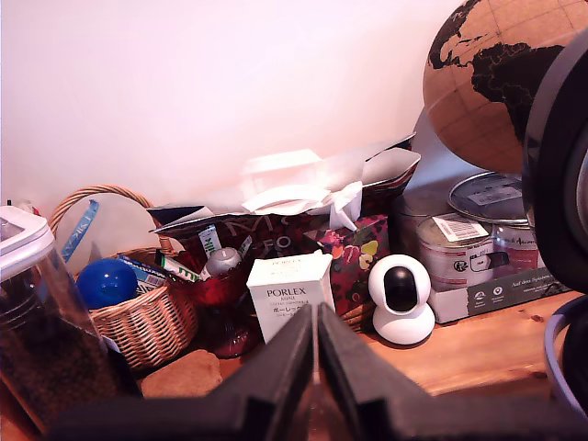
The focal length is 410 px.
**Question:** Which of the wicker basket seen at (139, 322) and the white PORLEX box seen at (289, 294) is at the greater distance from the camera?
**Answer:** The wicker basket

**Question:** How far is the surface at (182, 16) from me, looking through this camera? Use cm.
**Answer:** 54.8 centimetres

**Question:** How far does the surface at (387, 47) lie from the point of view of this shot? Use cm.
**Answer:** 58.7 centimetres

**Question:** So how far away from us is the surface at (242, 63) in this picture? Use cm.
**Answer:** 58.0 centimetres

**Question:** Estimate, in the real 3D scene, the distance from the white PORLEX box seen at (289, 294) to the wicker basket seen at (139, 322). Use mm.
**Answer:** 209 millimetres

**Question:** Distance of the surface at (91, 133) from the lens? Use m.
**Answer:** 0.603 metres

